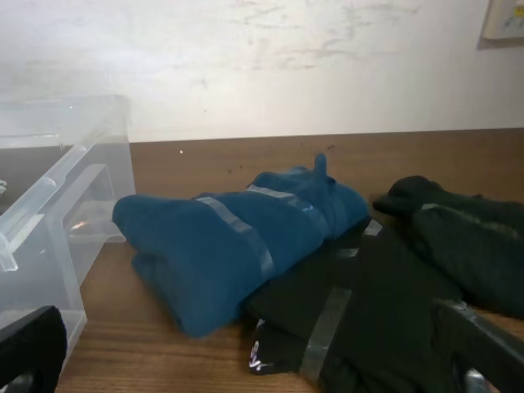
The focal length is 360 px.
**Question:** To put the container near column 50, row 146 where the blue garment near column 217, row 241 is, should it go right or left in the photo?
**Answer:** right

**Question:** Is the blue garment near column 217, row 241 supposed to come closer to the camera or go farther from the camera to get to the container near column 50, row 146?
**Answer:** farther

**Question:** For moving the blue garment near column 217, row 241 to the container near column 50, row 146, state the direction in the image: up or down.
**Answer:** up

